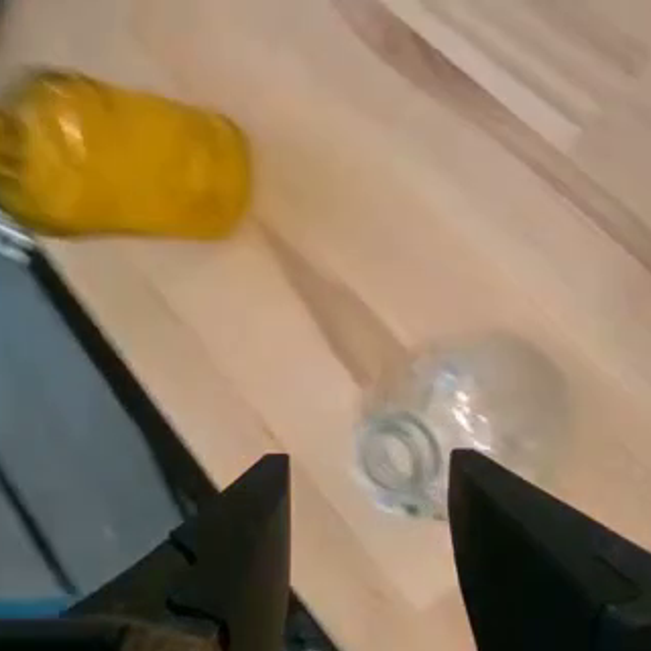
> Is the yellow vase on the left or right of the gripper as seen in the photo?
Left
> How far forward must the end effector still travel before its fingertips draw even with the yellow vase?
16.6 cm
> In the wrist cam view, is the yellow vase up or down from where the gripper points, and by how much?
4.2 cm up
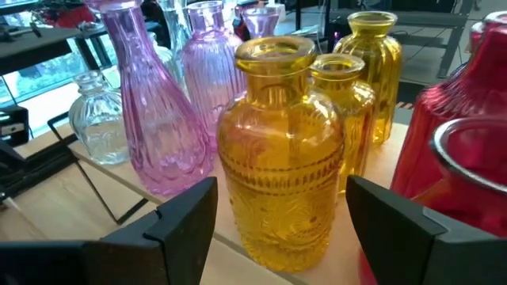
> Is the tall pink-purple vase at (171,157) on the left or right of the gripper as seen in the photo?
Left
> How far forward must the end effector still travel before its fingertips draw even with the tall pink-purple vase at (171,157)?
8.9 cm
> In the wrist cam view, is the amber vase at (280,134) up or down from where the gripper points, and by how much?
2.2 cm up
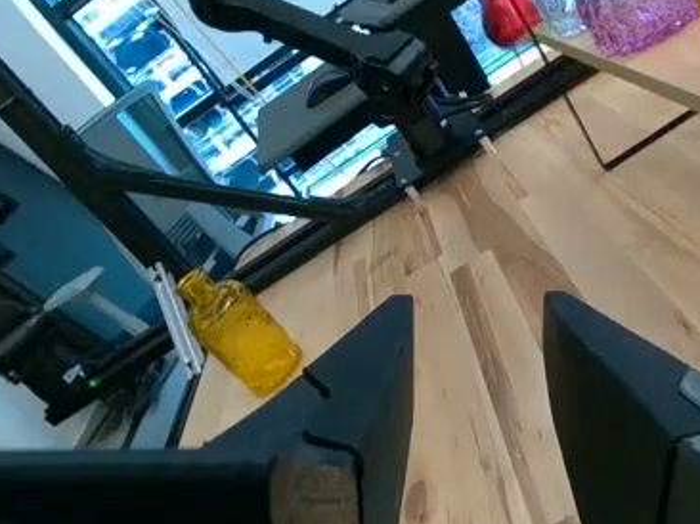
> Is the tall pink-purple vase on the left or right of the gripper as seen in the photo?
Right
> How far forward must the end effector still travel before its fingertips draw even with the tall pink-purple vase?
25.5 cm
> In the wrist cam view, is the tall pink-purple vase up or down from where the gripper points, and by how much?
4.7 cm up
